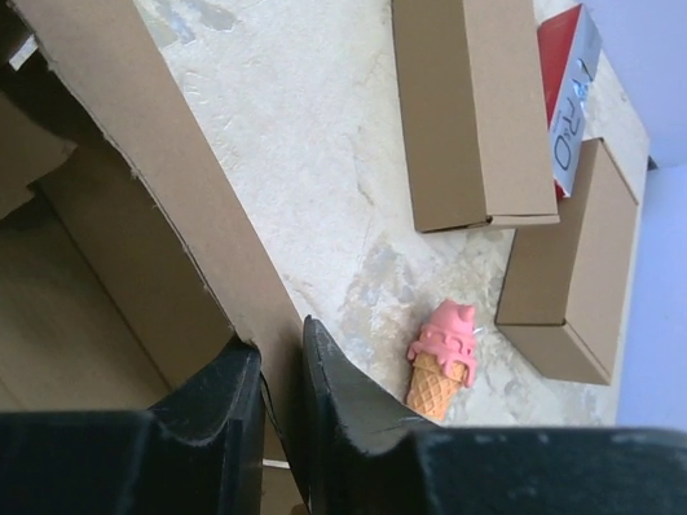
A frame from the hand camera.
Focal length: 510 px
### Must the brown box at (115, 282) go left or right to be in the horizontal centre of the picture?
right

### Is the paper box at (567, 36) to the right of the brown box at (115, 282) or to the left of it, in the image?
right

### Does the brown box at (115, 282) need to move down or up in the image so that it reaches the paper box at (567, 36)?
up

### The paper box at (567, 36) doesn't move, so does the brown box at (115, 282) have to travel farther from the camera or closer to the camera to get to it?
farther

